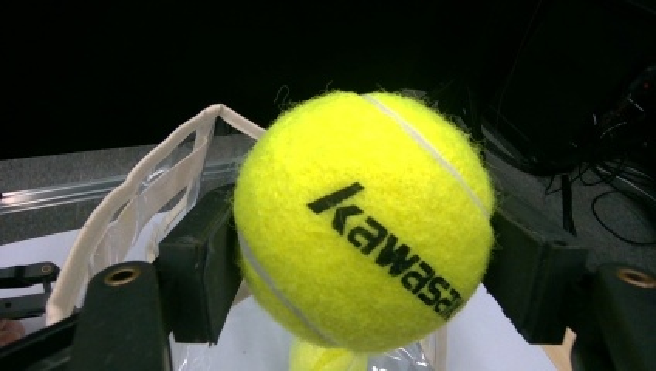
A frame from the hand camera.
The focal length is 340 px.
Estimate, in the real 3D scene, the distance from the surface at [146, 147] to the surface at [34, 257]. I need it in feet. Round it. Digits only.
4
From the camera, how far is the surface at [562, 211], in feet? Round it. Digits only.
5
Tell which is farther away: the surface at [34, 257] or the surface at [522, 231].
surface at [34, 257]
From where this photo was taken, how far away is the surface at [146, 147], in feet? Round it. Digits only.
5
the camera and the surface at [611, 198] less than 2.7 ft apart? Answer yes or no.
no
